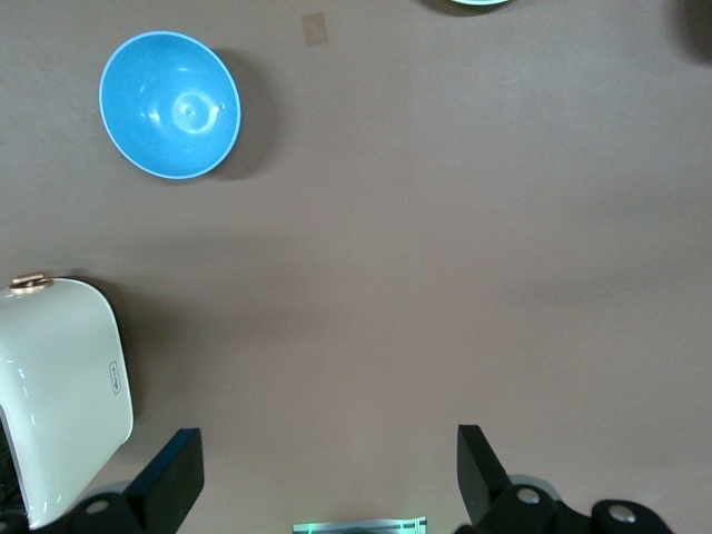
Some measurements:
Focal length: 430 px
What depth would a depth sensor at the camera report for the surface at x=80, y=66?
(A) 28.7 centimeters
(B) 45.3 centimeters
(B)
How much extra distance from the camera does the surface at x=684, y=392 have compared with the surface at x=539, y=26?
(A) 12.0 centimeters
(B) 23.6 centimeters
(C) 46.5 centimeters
(A)
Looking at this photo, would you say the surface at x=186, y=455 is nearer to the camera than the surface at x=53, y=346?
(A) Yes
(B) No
(A)
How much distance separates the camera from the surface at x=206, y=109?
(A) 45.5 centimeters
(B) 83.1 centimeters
(A)
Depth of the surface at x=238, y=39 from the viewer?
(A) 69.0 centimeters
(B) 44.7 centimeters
(B)
